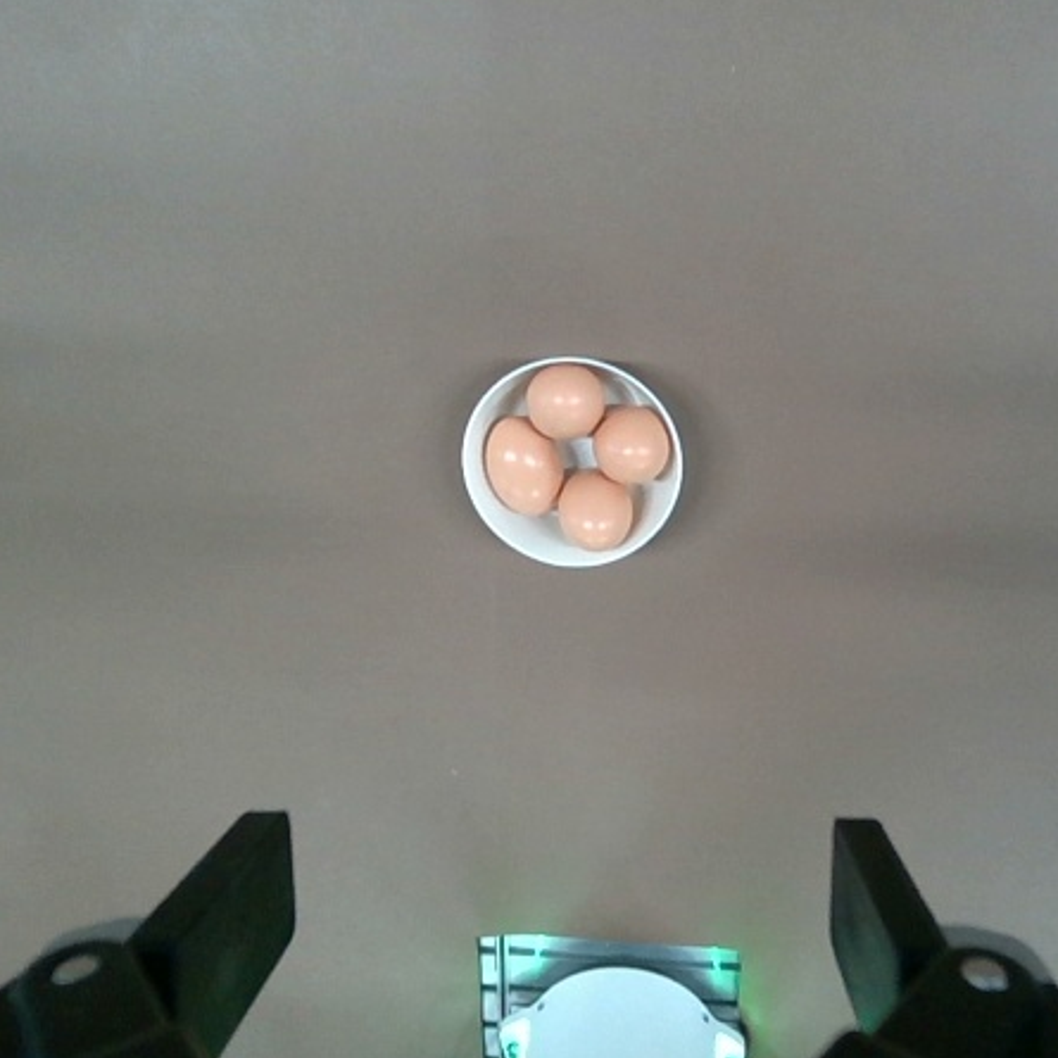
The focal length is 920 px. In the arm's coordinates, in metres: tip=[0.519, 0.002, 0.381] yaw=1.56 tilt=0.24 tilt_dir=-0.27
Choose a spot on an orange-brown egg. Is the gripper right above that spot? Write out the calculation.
Orange-brown egg: at (521, 462)
Where the gripper would land: (643, 392)
Error right in the image ≈ -0.067 m
Error up in the image ≈ -0.037 m
Image right, in the arm's axes = (cos(yaw), sin(yaw)) = (cos(1.56), sin(1.56)) = (0.011, 1.000)
Image up, in the arm's axes = (-sin(yaw), cos(yaw)) = (-1.000, 0.011)
Move = error right * image right + error up * image up = -0.067 * (0.011, 1.000) + (-0.037) * (-1.000, 0.011) = (0.036, -0.067) m
New position = tip + move = (0.519, 0.002) + (0.036, -0.067) = (0.555, -0.065) m
Length of the move = sqrt(0.036^2 + (-0.067)^2) = 0.076 m
Lined up (within 0.02 m)? 0.076 >= 0.02, so no
